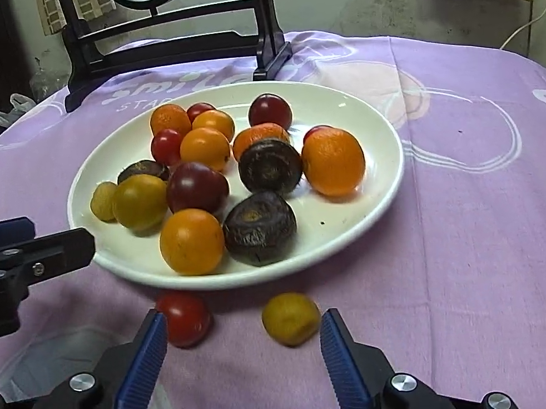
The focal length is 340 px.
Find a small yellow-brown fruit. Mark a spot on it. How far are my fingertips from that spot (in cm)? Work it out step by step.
Where the fingertips would meet: at (247, 323), depth ≈ 12.9 cm
Small yellow-brown fruit: at (291, 318), depth ≈ 15.6 cm
Forward = object depth − fingertip depth = 15.6 − 12.9 = 2.7 cm
Right of the fingertips ≈ 2.0 cm
Down from the fingertips ≈ 0.5 cm
Straight-line distance = √(forward² + right² + down²) = √(2.7² + 2.0² + 0.5²) = 3.4 cm
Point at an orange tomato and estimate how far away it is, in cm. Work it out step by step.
Pixel: (191, 241)
Edge pixels: (158, 242), (224, 242)
Size in pixels = 224 − 158 = 66 px
True size ≈ 3.6 cm
Depth = focal length × true size ÷ size in pixels = 340 × 3.6 ÷ 66 = 18.5 cm
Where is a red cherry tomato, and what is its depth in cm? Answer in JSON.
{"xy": [184, 318], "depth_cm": 16.6}
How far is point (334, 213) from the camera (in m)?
0.217
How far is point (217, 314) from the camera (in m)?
0.188
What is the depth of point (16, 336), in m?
0.196
